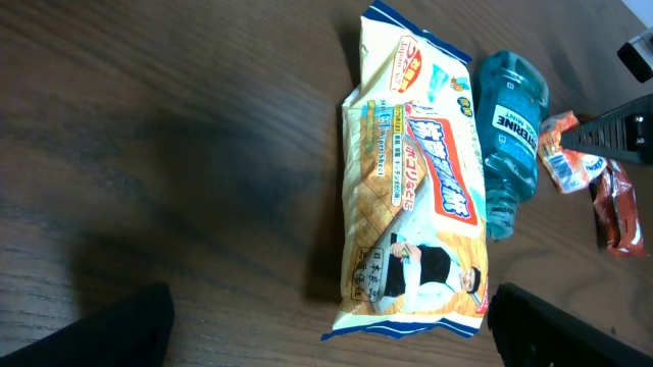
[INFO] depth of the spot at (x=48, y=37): 15.7 centimeters
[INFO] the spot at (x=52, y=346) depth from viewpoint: 6.0 centimeters
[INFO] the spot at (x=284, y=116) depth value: 20.9 centimeters
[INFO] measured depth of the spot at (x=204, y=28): 19.6 centimeters
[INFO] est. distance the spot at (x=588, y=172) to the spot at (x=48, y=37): 44.5 centimeters
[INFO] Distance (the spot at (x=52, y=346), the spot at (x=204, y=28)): 18.5 centimeters
